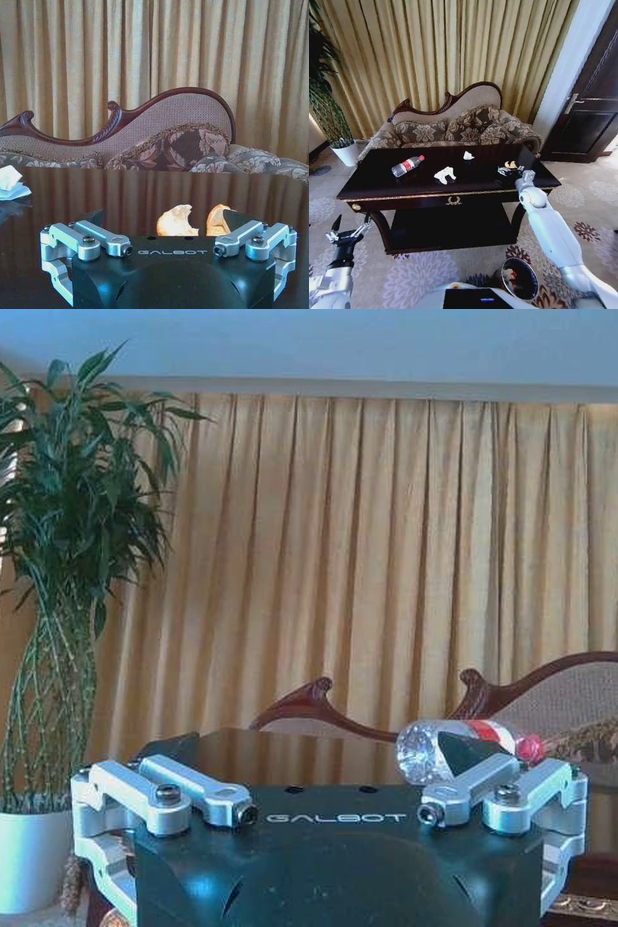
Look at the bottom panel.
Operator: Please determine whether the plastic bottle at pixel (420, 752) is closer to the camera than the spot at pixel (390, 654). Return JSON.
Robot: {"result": true}
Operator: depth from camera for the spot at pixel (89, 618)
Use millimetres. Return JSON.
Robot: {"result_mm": 1965}
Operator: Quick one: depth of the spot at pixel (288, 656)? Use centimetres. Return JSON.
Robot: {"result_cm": 250.3}
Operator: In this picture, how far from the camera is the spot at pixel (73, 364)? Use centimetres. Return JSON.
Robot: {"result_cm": 230.7}
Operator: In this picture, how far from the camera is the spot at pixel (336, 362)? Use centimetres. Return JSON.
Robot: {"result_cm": 222.5}
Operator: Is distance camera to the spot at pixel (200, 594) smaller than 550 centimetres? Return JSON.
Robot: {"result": true}
